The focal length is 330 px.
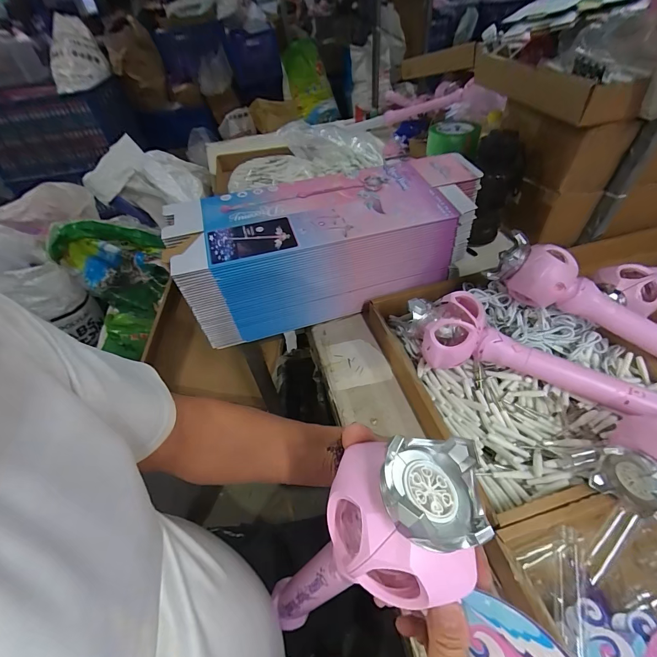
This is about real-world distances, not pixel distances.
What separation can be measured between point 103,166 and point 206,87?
70.27 inches

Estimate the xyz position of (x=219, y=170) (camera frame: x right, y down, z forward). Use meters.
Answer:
(-0.393, -0.568, 1.179)

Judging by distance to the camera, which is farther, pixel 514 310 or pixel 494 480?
pixel 514 310

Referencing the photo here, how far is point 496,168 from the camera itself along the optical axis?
0.636m

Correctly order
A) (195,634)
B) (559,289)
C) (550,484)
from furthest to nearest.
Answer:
(559,289)
(550,484)
(195,634)

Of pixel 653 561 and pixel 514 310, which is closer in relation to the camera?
pixel 653 561

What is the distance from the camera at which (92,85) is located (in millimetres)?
2025

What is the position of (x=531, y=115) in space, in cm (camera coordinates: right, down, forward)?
(38.6, -40.5, 62.4)

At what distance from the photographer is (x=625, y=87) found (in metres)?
0.489

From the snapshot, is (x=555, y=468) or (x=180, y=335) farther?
(x=180, y=335)

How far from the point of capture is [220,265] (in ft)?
1.609

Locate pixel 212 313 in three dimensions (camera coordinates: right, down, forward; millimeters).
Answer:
(-191, -25, 540)

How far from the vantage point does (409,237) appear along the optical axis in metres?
0.558

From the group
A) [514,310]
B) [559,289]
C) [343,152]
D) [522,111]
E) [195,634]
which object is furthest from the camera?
[343,152]

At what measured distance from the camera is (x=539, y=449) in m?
0.413

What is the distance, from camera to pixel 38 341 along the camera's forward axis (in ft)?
0.682

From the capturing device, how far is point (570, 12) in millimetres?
503

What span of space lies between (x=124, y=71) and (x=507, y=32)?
248.5 cm

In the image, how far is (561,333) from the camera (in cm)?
50.4

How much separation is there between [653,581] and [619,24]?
705 millimetres

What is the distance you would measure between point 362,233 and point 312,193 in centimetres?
14.8

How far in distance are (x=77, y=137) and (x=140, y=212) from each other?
1370 mm

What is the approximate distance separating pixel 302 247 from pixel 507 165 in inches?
17.57
